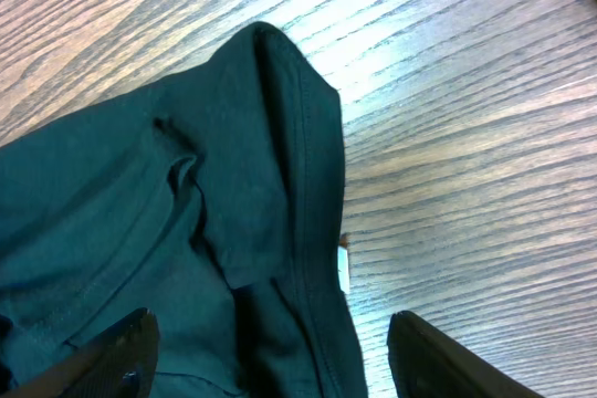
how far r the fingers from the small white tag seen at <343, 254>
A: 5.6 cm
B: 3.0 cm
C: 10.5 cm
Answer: C
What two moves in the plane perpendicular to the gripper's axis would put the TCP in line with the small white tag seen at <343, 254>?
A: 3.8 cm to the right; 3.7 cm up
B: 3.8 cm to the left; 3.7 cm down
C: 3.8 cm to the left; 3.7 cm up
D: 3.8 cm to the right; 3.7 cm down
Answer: D
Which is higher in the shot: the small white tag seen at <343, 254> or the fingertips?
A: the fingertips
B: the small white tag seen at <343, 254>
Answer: B
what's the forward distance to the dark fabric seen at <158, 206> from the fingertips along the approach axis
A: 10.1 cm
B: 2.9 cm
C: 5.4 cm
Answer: A
